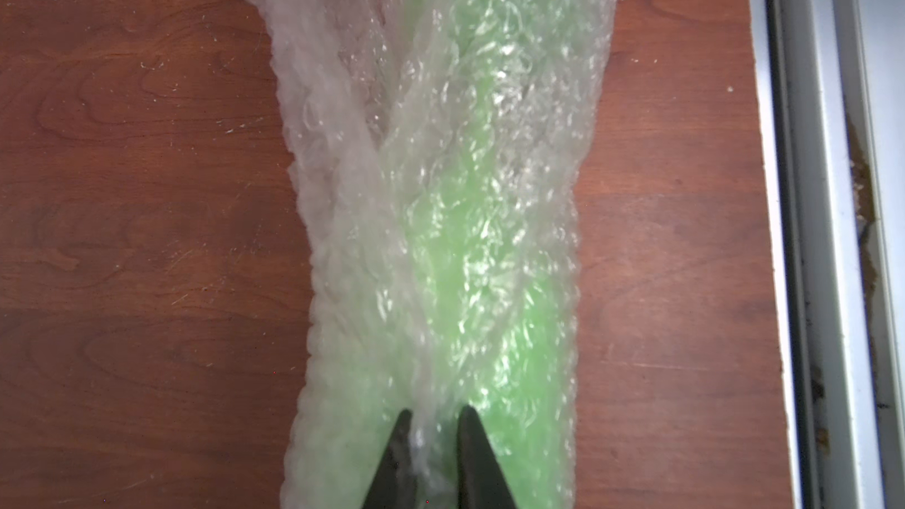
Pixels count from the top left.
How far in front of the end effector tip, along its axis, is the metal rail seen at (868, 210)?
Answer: About 79 millimetres
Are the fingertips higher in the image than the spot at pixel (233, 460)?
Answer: Yes
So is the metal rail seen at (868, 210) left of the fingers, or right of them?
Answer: Right
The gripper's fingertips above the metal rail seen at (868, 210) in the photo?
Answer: No
